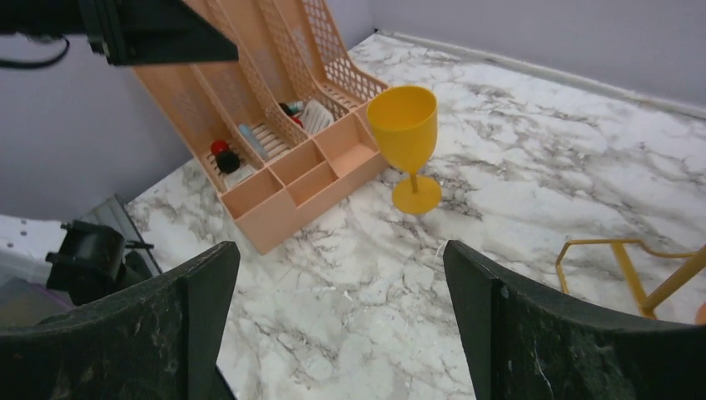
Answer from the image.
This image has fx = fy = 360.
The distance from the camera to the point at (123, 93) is 66 cm.
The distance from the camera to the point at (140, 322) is 8 cm.
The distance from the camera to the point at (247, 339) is 46 cm.
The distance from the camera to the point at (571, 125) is 57 cm.
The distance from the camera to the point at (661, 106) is 55 cm.
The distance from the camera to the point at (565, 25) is 61 cm.
